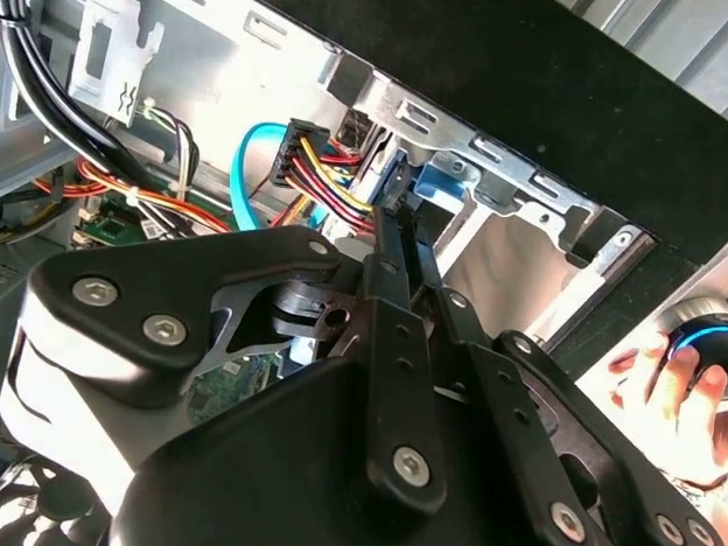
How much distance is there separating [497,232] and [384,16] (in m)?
0.192

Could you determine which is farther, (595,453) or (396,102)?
(396,102)

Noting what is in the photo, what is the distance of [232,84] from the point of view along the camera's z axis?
0.290m

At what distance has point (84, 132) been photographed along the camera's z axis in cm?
20.1

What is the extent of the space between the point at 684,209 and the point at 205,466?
145mm

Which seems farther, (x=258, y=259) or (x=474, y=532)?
(x=258, y=259)

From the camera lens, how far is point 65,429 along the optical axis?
0.073 m

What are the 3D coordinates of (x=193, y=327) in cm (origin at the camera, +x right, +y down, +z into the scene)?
(-2.9, 0.9, 7.7)

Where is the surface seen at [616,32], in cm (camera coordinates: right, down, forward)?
(14.7, -14.0, 26.5)

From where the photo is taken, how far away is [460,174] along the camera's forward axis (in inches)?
5.90

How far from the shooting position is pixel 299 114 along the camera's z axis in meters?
0.298

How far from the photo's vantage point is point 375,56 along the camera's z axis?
119 mm

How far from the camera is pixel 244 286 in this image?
0.095 metres

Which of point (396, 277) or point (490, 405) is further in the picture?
point (396, 277)

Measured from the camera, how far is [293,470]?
65 mm

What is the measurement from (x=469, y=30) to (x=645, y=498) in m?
0.110

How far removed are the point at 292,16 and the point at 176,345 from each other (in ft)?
0.290

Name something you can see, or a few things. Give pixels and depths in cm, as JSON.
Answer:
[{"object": "blue carrier", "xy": [439, 186], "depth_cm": 15.1}]
